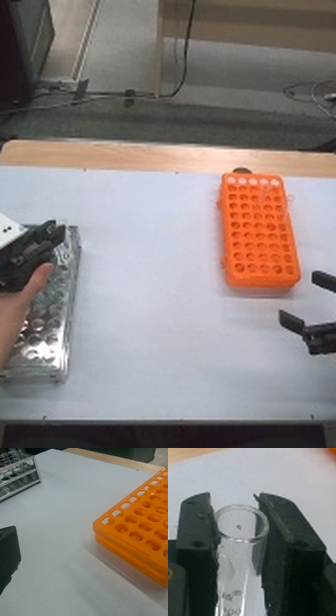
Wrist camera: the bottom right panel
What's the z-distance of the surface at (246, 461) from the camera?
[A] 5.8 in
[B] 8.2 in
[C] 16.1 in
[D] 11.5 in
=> C
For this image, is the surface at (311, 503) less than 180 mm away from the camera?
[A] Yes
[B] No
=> B
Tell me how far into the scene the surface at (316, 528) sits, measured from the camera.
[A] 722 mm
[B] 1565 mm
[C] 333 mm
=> C
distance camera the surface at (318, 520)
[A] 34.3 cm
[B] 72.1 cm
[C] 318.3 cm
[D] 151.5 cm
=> A
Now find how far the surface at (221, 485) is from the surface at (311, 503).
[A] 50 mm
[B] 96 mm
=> B
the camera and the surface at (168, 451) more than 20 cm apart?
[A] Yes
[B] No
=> A
